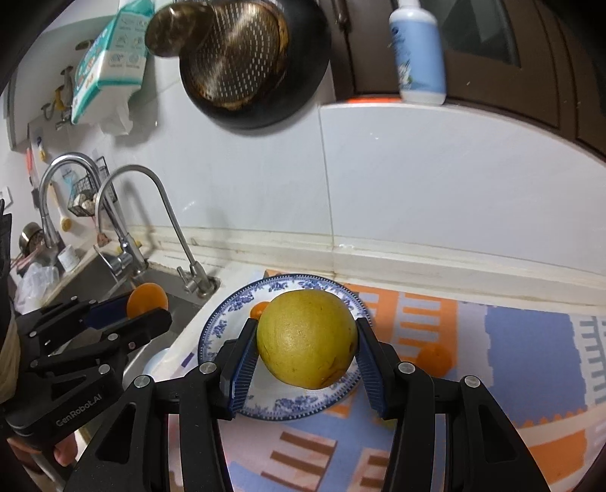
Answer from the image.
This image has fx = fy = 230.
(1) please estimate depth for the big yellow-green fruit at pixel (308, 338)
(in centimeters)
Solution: Roughly 9.2 cm.
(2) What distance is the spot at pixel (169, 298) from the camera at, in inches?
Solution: Roughly 15.7 in.
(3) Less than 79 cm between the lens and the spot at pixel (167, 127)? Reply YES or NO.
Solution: YES.
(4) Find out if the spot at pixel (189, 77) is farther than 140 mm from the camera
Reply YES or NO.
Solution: YES.
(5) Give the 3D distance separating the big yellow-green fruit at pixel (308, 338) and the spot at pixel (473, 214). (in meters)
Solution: Roughly 0.271 m.
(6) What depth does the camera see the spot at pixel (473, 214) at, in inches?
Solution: Roughly 9.3 in.
